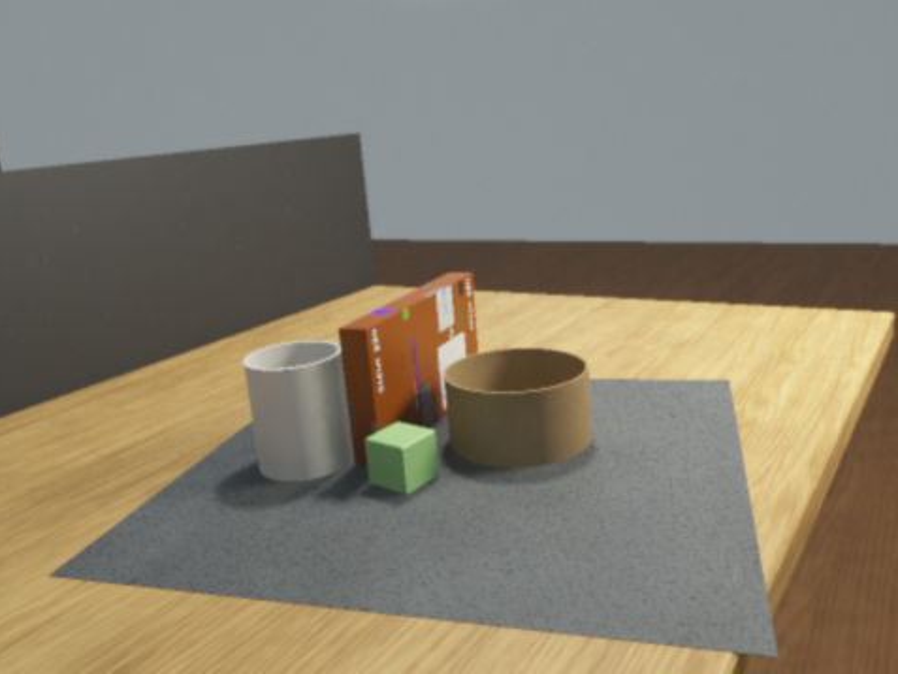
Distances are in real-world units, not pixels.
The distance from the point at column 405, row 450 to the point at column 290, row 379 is 10.6 cm.
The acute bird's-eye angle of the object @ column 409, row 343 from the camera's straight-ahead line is 26°.
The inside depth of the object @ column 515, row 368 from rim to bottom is 5.3 cm.
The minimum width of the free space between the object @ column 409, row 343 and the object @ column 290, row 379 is 0.6 cm.
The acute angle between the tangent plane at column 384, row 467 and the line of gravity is 0°.
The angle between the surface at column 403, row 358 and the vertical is 0°.
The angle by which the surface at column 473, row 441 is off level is 89°.
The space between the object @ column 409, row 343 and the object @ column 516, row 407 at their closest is 2.7 cm.
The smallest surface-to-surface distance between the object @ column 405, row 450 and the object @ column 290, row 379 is 4.1 cm.
